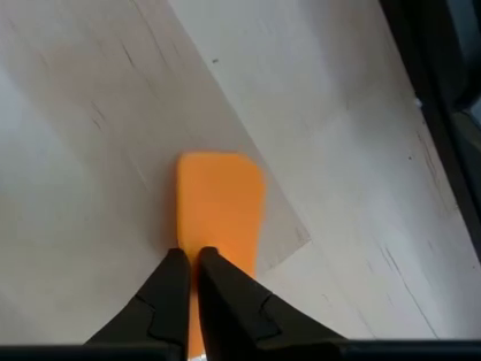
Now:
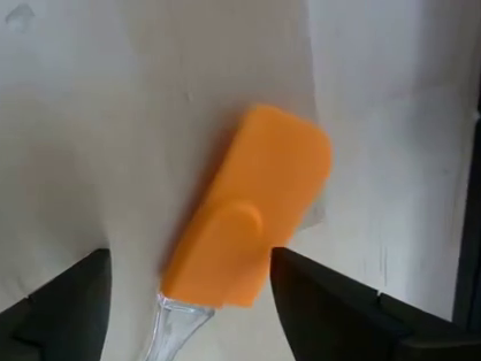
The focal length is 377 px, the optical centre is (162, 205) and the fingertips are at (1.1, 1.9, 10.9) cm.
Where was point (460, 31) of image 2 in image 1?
[366, 45]
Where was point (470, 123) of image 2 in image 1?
[414, 110]
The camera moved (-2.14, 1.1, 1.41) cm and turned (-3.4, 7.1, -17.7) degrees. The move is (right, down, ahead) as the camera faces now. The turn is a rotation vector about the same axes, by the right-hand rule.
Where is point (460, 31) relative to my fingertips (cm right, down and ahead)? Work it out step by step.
In image 1: (366, 45)
Lens distortion: small
Corrected for the turn = (366, 45) rotated by (3.4, -7.1, 17.7) degrees = (353, 90)
Parallax in x = 353 - 460 = -107 px
Pixels from centre = 353 - 162 = 191 px
Depth = (focal length × move right - pixels from centre × move ahead) / parallax = (377 × (-2.14) - 191 × 1.41) / (-107) = (-806.78 - 269.31) / (-107) = -1076.09 / (-107) = 10.1 cm
Right of the camera = (x - centre x) × depth / focal length = (460 - 162) × 10.1 / 377 = 8.0 cm
Down from the camera = (y - centre y) × depth / focal length = (31 - 205) × 10.1 / 377 = -4.7 cm
From the fingertips = (right, down, depth) - fingertips = (8.0, -4.7, 10.1) - (1.1, 1.9, 10.9) = (6.9, -6.6, -0.8) cm
Would the fingertips close on that exact spot? no
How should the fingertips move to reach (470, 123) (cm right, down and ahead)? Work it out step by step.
In image 1: (414, 110)
Lens distortion: small
Corrected for the turn = (414, 110) rotated by (3.4, -7.1, 17.7) degrees = (373, 164)
Parallax in x = 373 - 470 = -97 px
Pixels from centre = 373 - 162 = 211 px
Depth = (focal length × move right - pixels from centre × move ahead) / parallax = (377 × (-2.14) - 211 × 1.41) / (-97) = (-806.78 - 297.51) / (-97) = -1104.29 / (-97) = 11.4 cm
Right of the camera ≈ 9.5 cm
Down from the camera ≈ -2.5 cm
From the fingertips = (right, down, depth) - fingertips = (9.5, -2.5, 11.4) - (1.1, 1.9, 10.9) = (8.4, -4.4, 0.5) cm
Would the fingertips close on that exact spot? no
